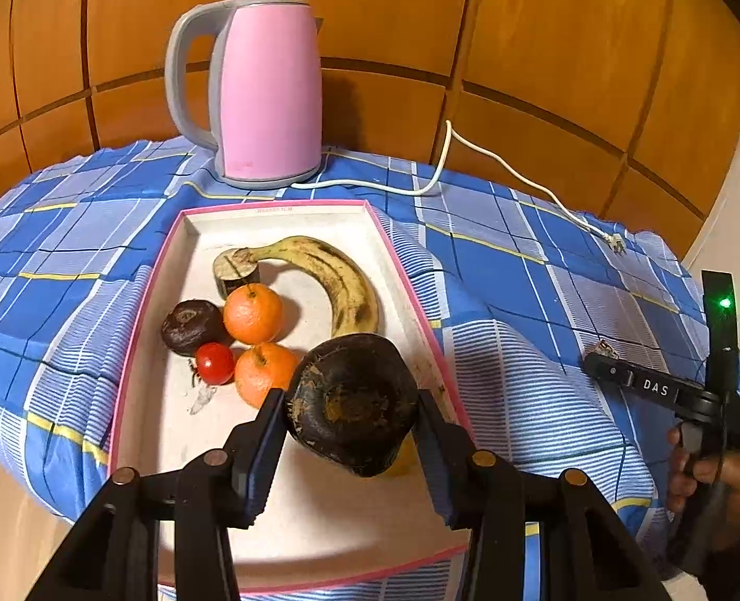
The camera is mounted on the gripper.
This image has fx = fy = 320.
Q: Which one's nearer, the red tomato located at (215, 363) or the pink kettle located at (267, 94)?
A: red tomato
Q: Where along the depth axis is the short wooden stub located at (236, 271), counting from the camera, in cm?
A: 21.3
Q: Pixel (324, 354) or the pink-rimmed tray located at (142, 313), farther from camera?
A: pink-rimmed tray located at (142, 313)
Q: Tell which is farther away: pixel (495, 299) or the spotted banana located at (346, 282).
A: pixel (495, 299)
Q: Need to know if pixel (552, 152) is further from the camera than pixel (522, 374). Reply YES or NO.
A: YES
Q: Checking: how far is pixel (251, 380) from my camera right now, in cm?
A: 15.1
Q: Please estimate how far the red tomato located at (215, 363) lies from the spotted banana located at (346, 282). (Unit: cm)
A: 10.2
